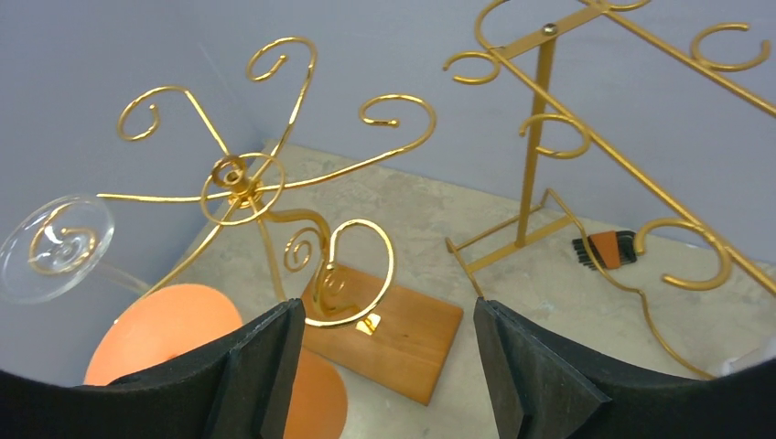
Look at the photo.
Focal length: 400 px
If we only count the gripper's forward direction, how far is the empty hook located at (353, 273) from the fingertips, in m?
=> 0.277 m
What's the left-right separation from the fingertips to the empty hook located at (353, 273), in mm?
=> 51 mm to the left
